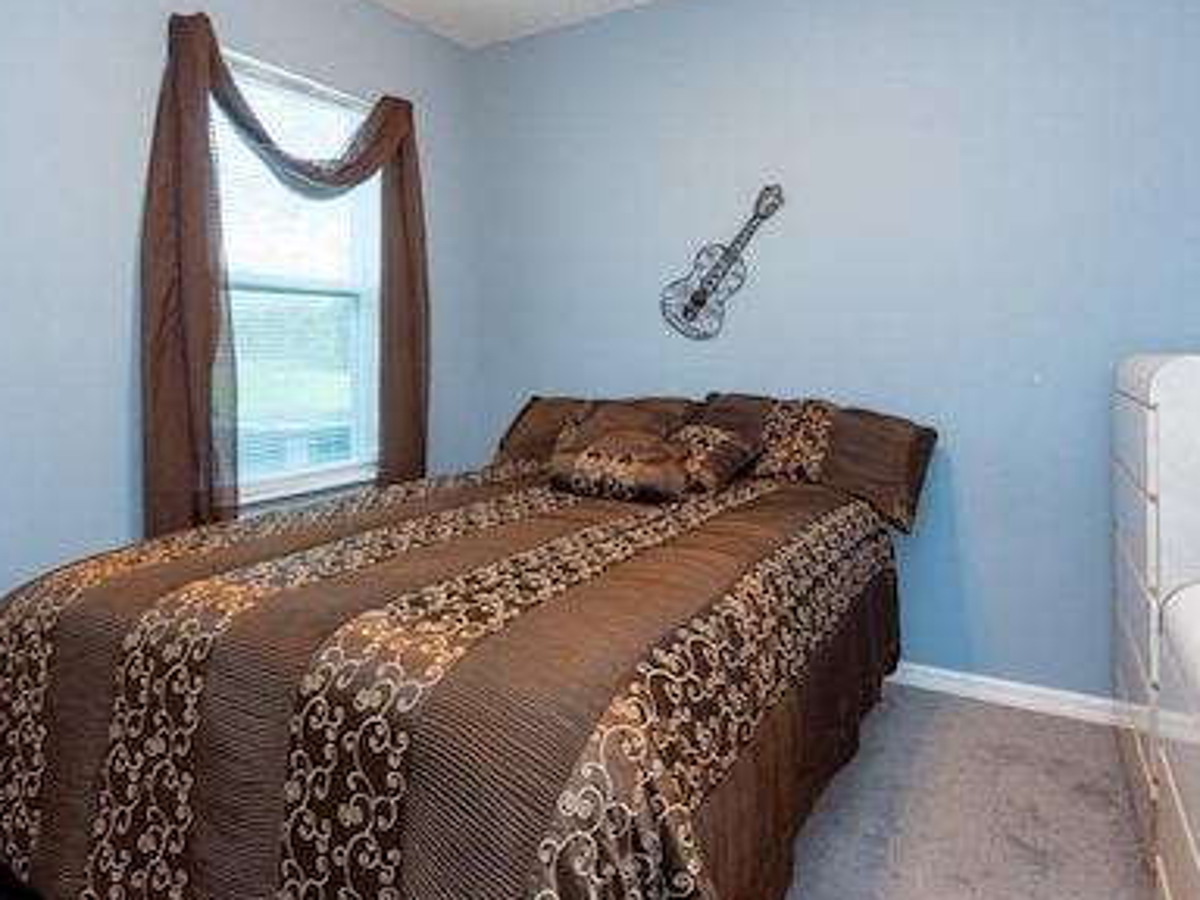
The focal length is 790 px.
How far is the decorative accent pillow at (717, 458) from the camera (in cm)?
254.2
